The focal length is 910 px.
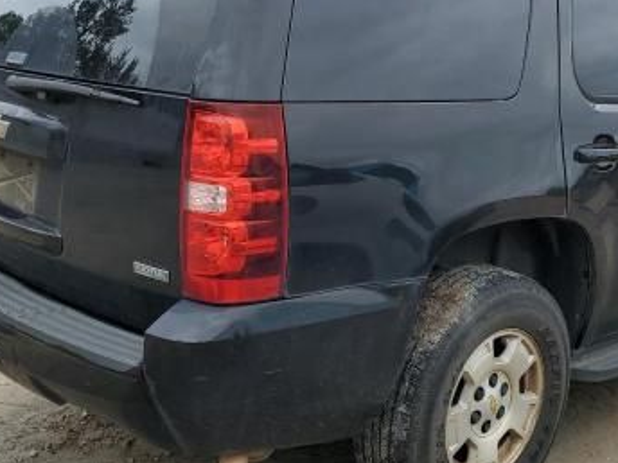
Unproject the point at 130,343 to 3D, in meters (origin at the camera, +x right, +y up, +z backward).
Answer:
(-0.45, -0.29, -2.40)

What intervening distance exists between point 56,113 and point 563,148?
154 centimetres

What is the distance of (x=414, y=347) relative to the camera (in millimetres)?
2595

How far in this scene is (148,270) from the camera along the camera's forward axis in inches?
93.1

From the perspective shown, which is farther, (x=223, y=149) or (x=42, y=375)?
(x=42, y=375)

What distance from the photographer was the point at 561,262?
3120mm

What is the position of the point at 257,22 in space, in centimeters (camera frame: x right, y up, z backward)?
(-12, 52, -223)

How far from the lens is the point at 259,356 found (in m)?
2.27

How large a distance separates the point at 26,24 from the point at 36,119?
43 centimetres

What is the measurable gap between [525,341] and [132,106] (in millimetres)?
1419

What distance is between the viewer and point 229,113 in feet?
7.20

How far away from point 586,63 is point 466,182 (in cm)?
82

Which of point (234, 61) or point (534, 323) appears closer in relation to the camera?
point (234, 61)

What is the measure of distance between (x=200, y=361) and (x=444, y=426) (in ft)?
2.74

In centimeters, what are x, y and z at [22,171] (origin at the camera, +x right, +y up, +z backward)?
(-84, 18, -276)

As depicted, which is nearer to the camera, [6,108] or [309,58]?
[309,58]

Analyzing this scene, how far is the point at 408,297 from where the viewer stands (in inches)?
97.8

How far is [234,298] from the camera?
225 cm

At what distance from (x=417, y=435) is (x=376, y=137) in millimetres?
868

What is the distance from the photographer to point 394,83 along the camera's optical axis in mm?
2448

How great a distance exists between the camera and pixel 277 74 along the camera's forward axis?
7.34ft
